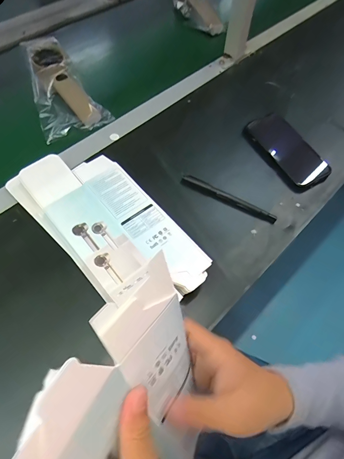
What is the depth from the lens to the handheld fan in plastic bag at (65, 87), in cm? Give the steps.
Edges: (51, 36), (83, 129)
Actual size across the line of sight ≈ 16.6 cm
Apparent size = √((83 - 51)² + (129 - 36)²) = 98 px
Focal length ≈ 320 px
Distance = focal length × actual size / apparent size = 320 × 16.6 / 98 = 54.2 cm
